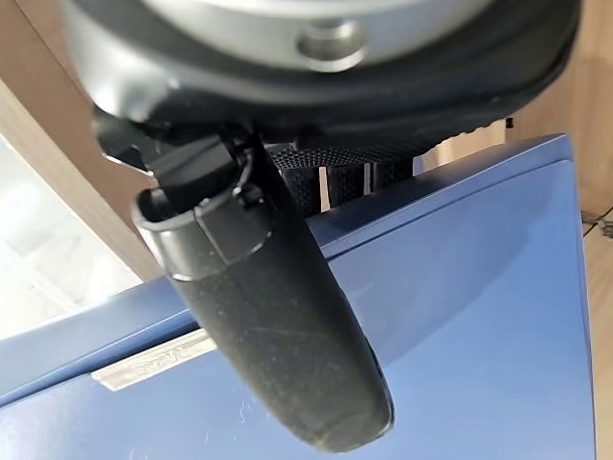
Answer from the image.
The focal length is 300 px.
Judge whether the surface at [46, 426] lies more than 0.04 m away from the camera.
Yes.

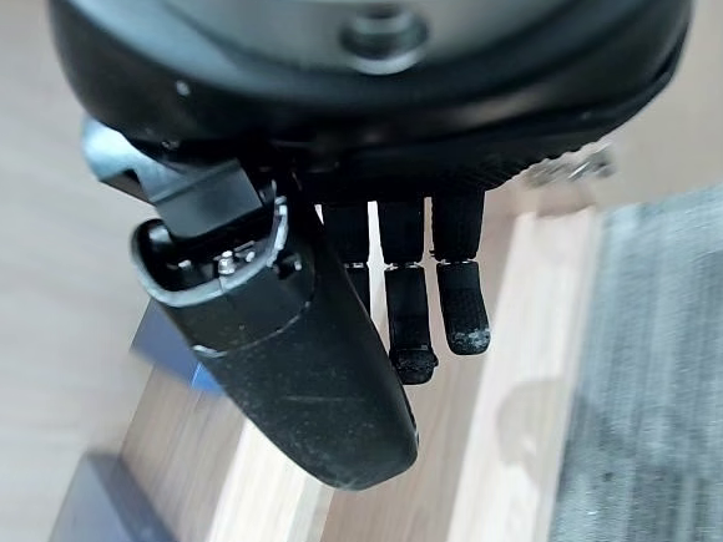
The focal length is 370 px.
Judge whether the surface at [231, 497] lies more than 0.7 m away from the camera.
No.

